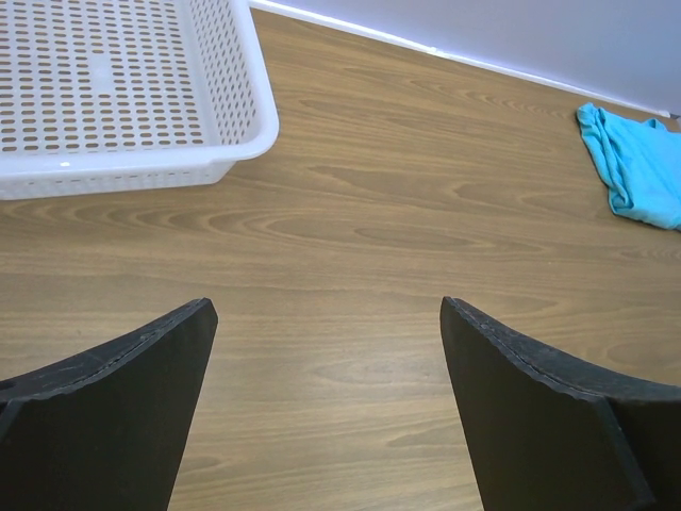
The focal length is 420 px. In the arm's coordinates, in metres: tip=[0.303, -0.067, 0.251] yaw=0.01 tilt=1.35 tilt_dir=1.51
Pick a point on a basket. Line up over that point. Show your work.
Basket: at (129, 95)
Going straight down, the gripper lands at: (246, 397)
Gap right in the picture: about -0.147 m
Gap up in the picture: about 0.279 m
Picture right, in the arm's axes = (cos(yaw), sin(yaw)) = (cos(0.01), sin(0.01)) = (1.000, 0.010)
Picture up, in the arm's axes = (-sin(yaw), cos(yaw)) = (-0.010, 1.000)
Move = gap right * picture right + gap up * picture up = -0.147 * (1.000, 0.010) + 0.279 * (-0.010, 1.000) = (-0.150, 0.278) m
New position = tip + move = (0.303, -0.067) + (-0.150, 0.278) = (0.153, 0.211) m
Length of the move = sqrt((-0.150)^2 + 0.278^2) = 0.316 m
Lined up before moving (within 0.02 m)? 0.316 >= 0.02, so no
